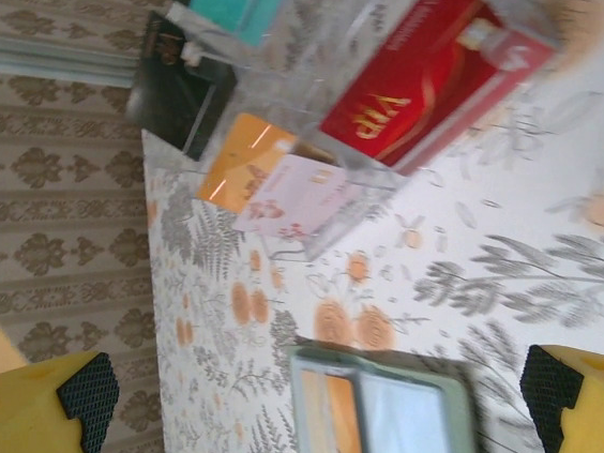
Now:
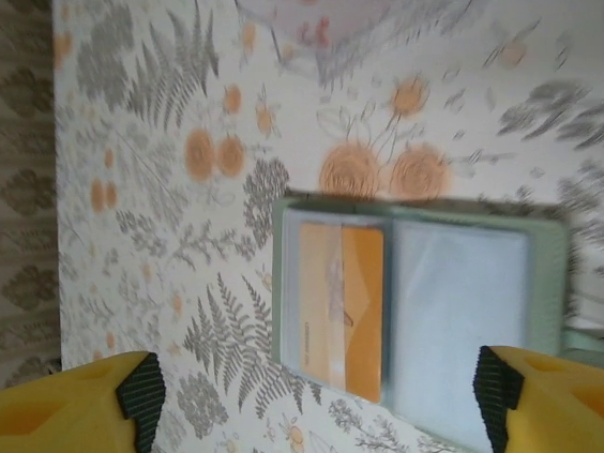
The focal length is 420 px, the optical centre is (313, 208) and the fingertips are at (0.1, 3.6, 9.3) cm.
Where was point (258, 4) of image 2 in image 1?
[243, 221]
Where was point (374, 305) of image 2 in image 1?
[355, 444]
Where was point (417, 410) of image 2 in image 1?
out of view
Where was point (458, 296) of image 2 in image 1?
[406, 439]
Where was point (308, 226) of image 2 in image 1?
[306, 373]
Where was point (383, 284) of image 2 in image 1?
[357, 426]
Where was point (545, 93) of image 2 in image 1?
[437, 270]
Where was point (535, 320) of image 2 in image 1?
out of view
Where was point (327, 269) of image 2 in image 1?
[321, 411]
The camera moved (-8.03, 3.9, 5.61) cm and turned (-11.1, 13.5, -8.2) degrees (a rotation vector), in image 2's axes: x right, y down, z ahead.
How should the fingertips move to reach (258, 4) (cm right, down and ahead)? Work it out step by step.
In image 1: (243, 221)
Lens distortion: small
Corrected for the turn = (243, 221) rotated by (11.1, -13.5, 8.2) degrees = (138, 118)
Shift in x = 138 - 258 = -120 px
Pixels from centre = 138 - 313 = -175 px
Depth = (focal length · move right - pixels from centre · move ahead) / shift = (420 · (-8.03) - (-175) · 5.61) / (-120) = (-3372.6 - (-981.75)) / (-120) = -2390.85 / (-120) = 19.9 cm
Right of the camera = (x - centre x) · depth / focal length = (258 - 313) · 19.9 / 420 = -2.6 cm
Down from the camera = (y - centre y) · depth / focal length = (4 - 208) · 19.9 / 420 = -9.7 cm
Offset = (right, down, depth) - fingertips = (-2.6, -9.7, 19.9) - (0.1, 3.6, 9.3) = (-2.7, -13.3, 10.6) cm
Between the fingers? no
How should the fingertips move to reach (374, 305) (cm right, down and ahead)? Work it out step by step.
In image 1: (355, 444)
Lens distortion: small
Corrected for the turn = (355, 444) rotated by (11.1, -13.5, 8.2) degrees = (230, 345)
Shift in x = 230 - 374 = -144 px
Pixels from centre = 230 - 313 = -83 px
Depth = (focal length · move right - pixels from centre · move ahead) / shift = (420 · (-8.03) - (-83) · 5.61) / (-144) = (-3372.6 - (-465.63)) / (-144) = -2906.97 / (-144) = 20.2 cm
Right of the camera = (x - centre x) · depth / focal length = (374 - 313) · 20.2 / 420 = 2.9 cm
Down from the camera = (y - centre y) · depth / focal length = (305 - 208) · 20.2 / 420 = 4.7 cm
Offset = (right, down, depth) - fingertips = (2.9, 4.7, 20.2) - (0.1, 3.6, 9.3) = (2.8, 1.1, 10.9) cm
Between the fingers? no
